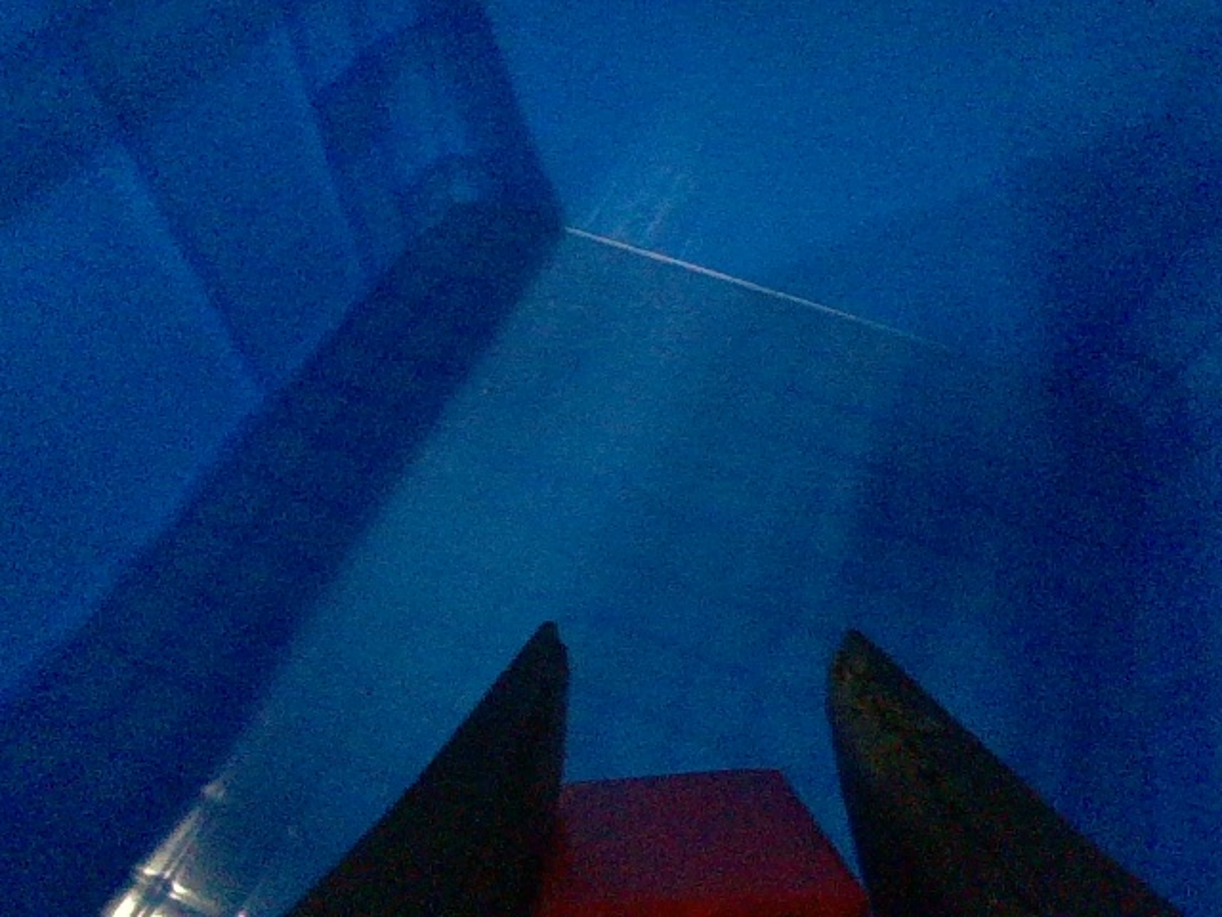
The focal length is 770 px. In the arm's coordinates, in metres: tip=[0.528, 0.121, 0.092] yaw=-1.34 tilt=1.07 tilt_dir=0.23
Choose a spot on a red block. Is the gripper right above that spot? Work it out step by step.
Red block: pixel (692, 841)
Spot straight below the gripper: (657, 808)
Gap right in the picture: about -0.002 m
Gap up in the picture: about -0.024 m
Picture right, in the arm's axes = (cos(yaw), sin(yaw)) = (cos(-1.34), sin(-1.34)) = (0.229, -0.973)
Picture up, in the arm's axes = (-sin(yaw), cos(yaw)) = (0.973, 0.229)
Move = gap right * picture right + gap up * picture up = -0.002 * (0.229, -0.973) + (-0.024) * (0.973, 0.229) = (-0.024, -0.004) m
New position = tip + move = (0.528, 0.121) + (-0.024, -0.004) = (0.504, 0.117) m
Distance to move = sqrt((-0.024)^2 + (-0.004)^2) = 0.024 m
Lined up (within 0.02 m)? 0.024 >= 0.02, so no
